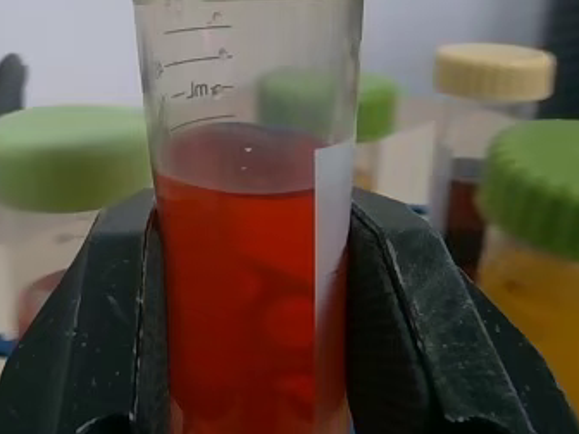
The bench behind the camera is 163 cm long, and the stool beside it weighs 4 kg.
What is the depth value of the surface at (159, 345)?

7.5 centimeters

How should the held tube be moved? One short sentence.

Keep it upright and move it slowly so the liquid doesn't spill.

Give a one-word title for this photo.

Laboratory

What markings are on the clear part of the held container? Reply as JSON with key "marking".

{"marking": "graduation lines"}

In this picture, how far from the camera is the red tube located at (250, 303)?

7.7 centimeters

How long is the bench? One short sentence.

The bench is 163 cm long.

